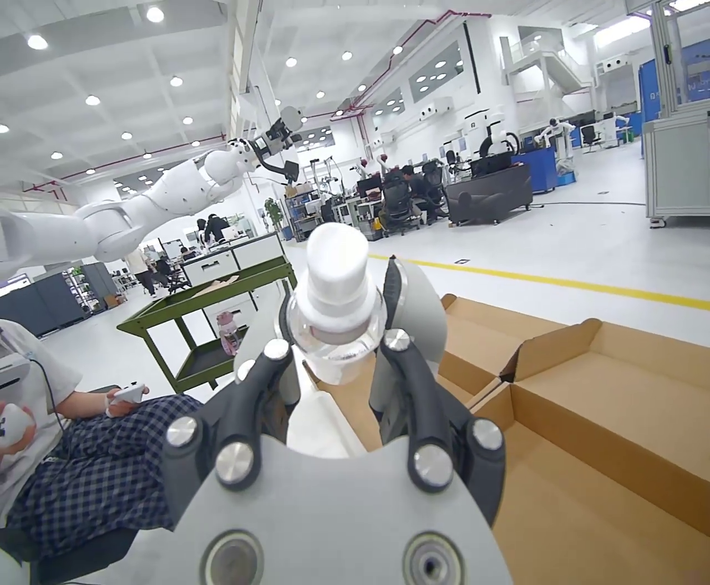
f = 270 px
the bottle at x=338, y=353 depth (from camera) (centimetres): 10
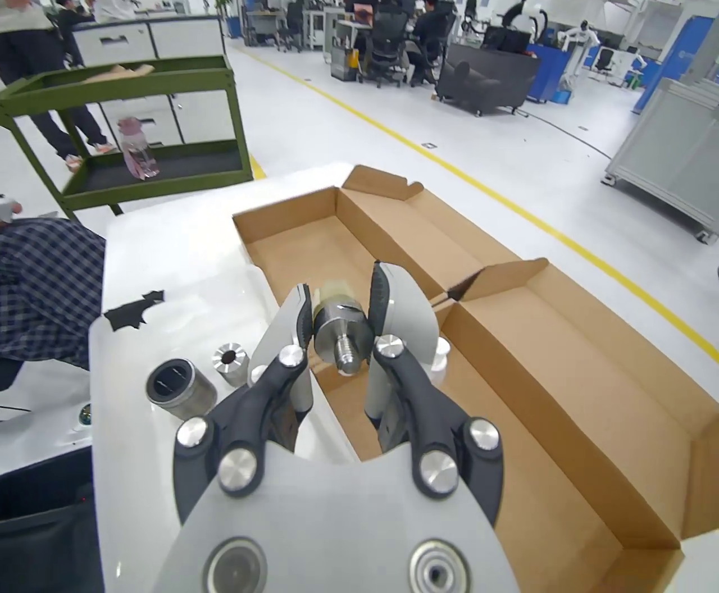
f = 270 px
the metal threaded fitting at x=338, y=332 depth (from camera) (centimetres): 11
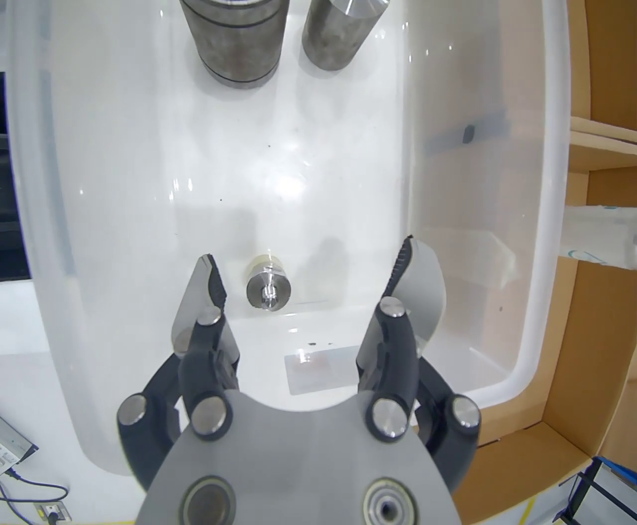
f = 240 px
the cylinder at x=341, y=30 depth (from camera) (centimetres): 12
